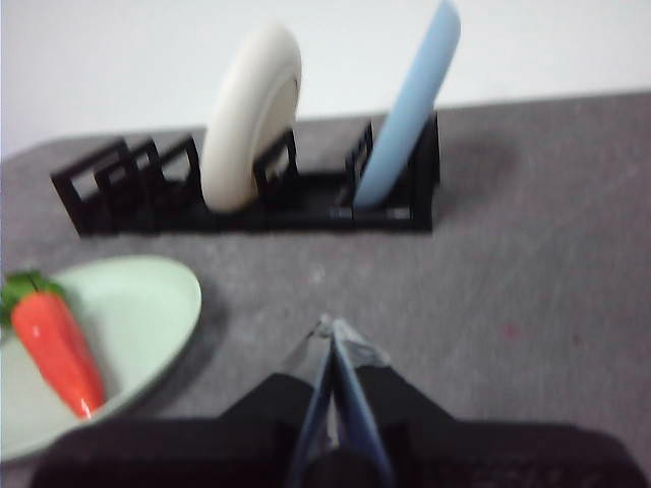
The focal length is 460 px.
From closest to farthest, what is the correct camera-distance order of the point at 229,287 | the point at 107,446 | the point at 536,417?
the point at 107,446
the point at 536,417
the point at 229,287

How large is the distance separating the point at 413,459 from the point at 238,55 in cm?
37.1

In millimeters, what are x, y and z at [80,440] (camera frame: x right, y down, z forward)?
(-30, 23, 54)

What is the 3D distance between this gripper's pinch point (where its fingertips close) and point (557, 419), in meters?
0.174

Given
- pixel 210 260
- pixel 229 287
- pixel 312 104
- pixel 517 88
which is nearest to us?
pixel 229 287

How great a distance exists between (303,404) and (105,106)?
96.4 cm

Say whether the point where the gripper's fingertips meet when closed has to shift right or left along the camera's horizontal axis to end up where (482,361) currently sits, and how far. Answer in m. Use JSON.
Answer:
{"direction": "right", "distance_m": 0.092}

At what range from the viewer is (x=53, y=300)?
0.354 meters

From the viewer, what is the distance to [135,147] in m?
0.534

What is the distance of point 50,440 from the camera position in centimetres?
26.6

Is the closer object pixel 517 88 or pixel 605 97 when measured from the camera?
pixel 605 97

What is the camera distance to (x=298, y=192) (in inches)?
20.87

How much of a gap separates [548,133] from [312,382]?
22.67 inches

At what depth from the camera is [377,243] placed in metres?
0.419

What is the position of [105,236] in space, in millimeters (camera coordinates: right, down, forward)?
(-261, -7, 526)

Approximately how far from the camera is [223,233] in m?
0.485

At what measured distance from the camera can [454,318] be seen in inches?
12.52

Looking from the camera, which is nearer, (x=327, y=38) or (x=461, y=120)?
(x=461, y=120)

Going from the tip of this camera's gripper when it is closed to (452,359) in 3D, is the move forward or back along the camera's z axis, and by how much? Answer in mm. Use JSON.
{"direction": "forward", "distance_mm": 154}

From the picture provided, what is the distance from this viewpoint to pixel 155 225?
0.502 meters

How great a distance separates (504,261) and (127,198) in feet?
1.360

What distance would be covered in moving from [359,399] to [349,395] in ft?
0.034

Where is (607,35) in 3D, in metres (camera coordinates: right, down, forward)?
(0.382, -0.290, 0.640)

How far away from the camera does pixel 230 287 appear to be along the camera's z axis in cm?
39.8

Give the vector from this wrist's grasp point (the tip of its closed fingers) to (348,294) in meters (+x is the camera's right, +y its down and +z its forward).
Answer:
(0.012, 0.015, 0.227)

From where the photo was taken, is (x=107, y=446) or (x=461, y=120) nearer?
(x=107, y=446)

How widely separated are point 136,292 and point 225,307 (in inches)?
3.43
